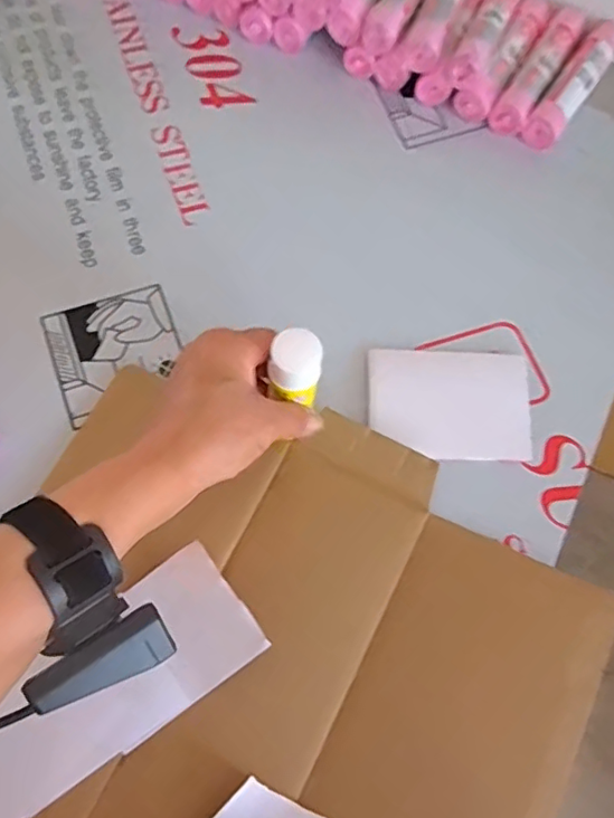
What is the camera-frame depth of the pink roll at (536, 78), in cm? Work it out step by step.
Opposite edges: (577, 9), (497, 133)
Actual size across the line of sight ≈ 12.1 cm
Apparent size = √((577 − 497)² + (133 − 9)²) = 148 px
Focal length ≈ 630 px
Distance from the camera = focal length × actual size ÷ apparent size = 630 × 12.1 ÷ 148 = 51.5 cm
